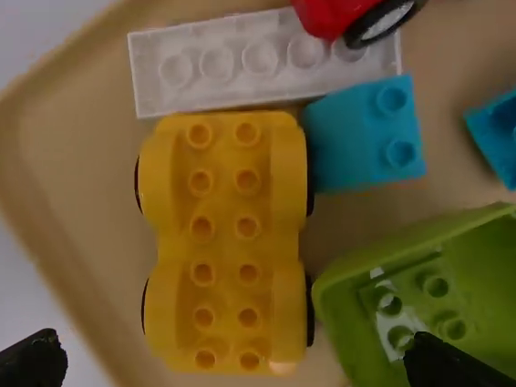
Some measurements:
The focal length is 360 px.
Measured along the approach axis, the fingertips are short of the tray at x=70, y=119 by 8.6 cm.
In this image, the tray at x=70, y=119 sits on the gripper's left.
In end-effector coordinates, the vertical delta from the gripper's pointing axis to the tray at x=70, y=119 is 4.5 cm up.
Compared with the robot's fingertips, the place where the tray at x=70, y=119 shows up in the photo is higher.
